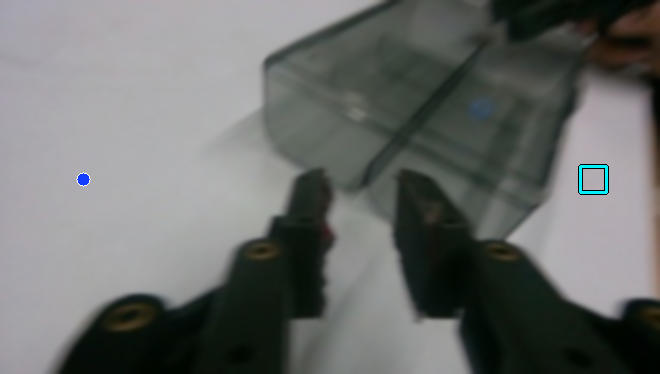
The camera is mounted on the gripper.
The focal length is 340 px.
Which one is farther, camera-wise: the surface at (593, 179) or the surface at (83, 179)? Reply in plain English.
When the surface at (593, 179) and the surface at (83, 179) are compared by camera distance, the farther is the surface at (593, 179).
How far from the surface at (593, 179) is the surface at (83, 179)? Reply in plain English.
Measured point to point, the surface at (83, 179) and the surface at (593, 179) are 27.9 centimetres apart.
